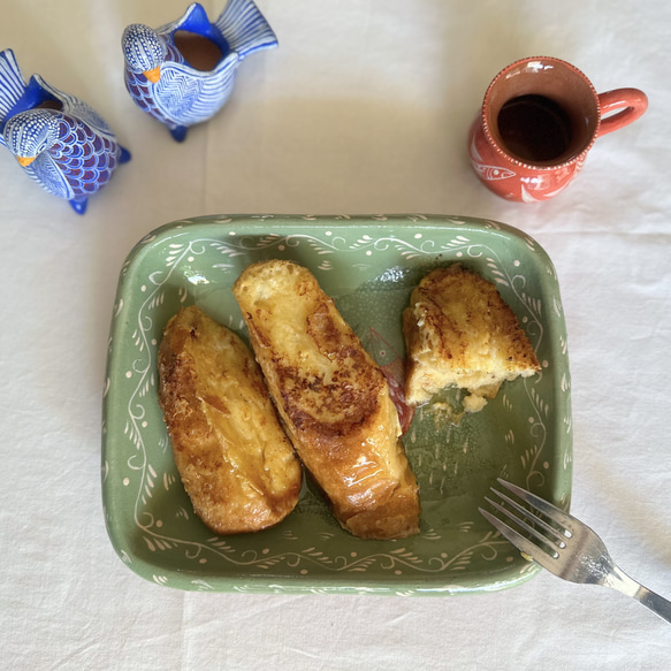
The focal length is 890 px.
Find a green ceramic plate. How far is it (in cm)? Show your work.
Position in the image: (431, 440)
Opposite edges: (106, 419), (569, 395)
Span in the image = √((569 - 106)² + (419 - 395)²) = 464 px
True span ≈ 22.4 cm
Depth = focal length × true span / span in the image = 890 × 22.4 / 464 = 43.0 cm
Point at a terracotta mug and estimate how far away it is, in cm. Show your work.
Position in the image: (542, 128)
Opposite edges: (473, 167), (637, 89)
Span in the image = √((637 - 473)² + (167 - 89)²) = 182 px
True span ≈ 8.8 cm
Depth = focal length × true span / span in the image = 890 × 8.8 / 182 = 43.0 cm
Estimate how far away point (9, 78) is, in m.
0.41
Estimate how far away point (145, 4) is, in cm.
47.5
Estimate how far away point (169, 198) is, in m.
0.46
